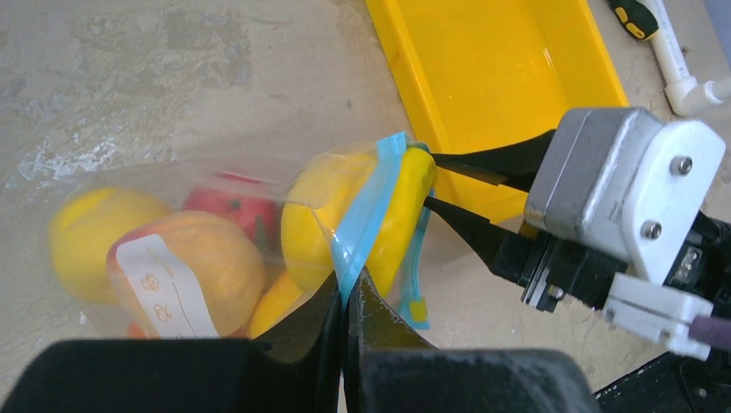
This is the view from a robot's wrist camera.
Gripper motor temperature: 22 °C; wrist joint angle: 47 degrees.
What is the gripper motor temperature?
The gripper motor temperature is 22 °C.

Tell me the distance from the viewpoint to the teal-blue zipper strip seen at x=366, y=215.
5.5 inches

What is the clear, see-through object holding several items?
A plastic zip bag

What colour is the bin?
Yellow

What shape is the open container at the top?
It is rectangular.

